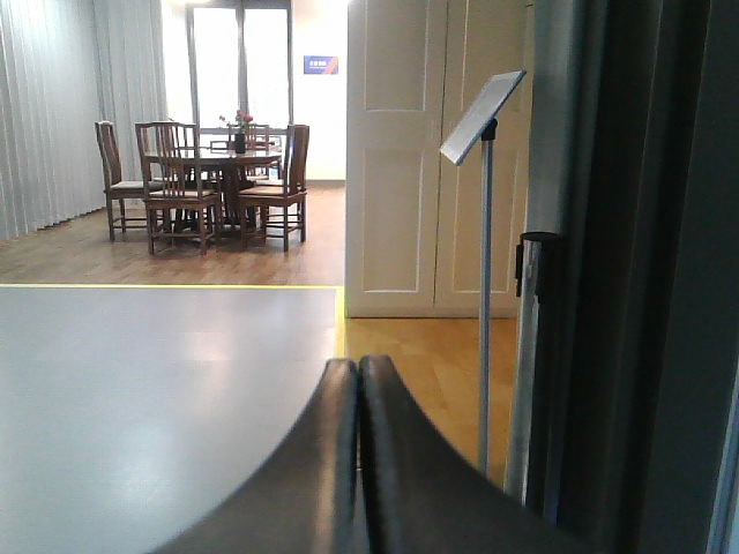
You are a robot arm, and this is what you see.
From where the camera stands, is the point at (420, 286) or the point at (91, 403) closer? the point at (91, 403)
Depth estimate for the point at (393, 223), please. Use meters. 2.85 m
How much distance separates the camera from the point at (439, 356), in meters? 2.55 m
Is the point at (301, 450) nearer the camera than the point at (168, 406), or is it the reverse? the point at (301, 450)
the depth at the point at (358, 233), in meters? 2.87 m
